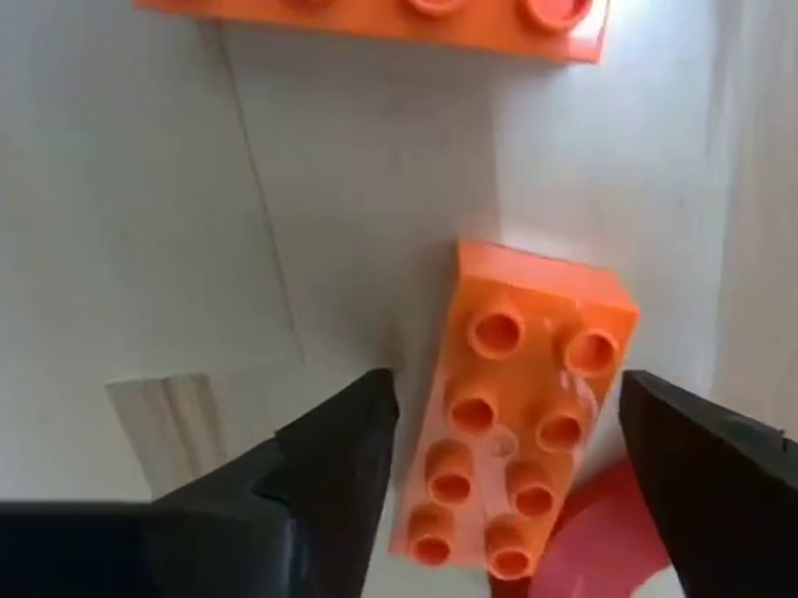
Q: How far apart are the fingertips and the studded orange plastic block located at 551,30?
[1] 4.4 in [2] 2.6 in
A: 2
